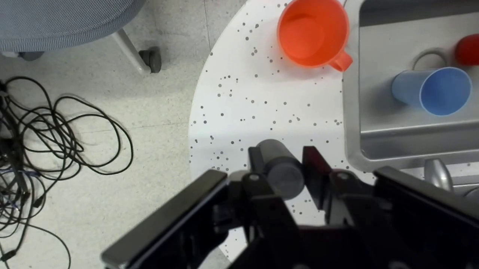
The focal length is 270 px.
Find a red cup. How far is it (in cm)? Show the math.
Pixel: (466, 53)
Opposite edges: (466, 36), (466, 65)
Span in pixels = 65 - 36 = 29 px
Actual span ≈ 3.2 cm
Depth = focal length × actual span / span in pixels = 270 × 3.2 / 29 = 29.8 cm
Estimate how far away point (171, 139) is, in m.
0.859
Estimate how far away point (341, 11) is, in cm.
21.0
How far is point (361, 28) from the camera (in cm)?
31.1
